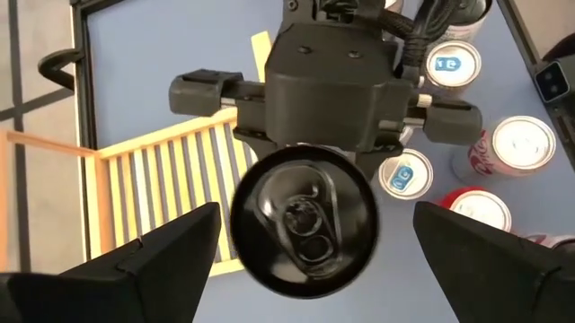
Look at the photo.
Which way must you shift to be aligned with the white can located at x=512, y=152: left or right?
right

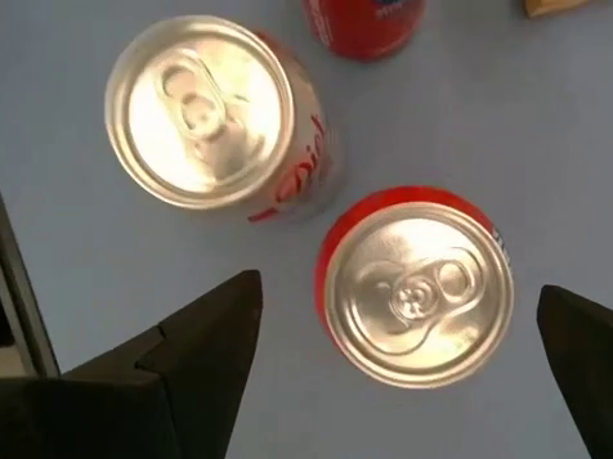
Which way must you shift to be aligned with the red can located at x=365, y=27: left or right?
left

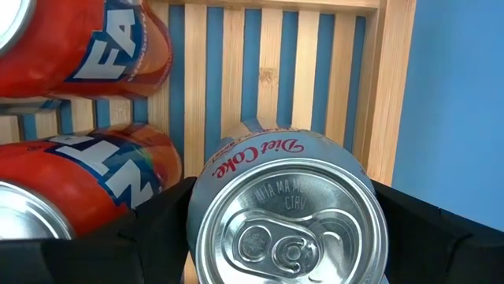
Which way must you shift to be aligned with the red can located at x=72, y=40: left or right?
left

